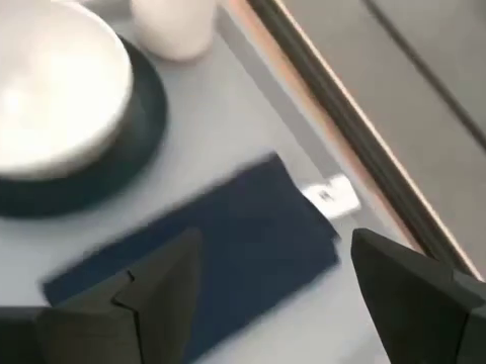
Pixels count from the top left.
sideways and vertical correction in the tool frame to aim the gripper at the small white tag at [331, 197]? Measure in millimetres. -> right 73, then down 70
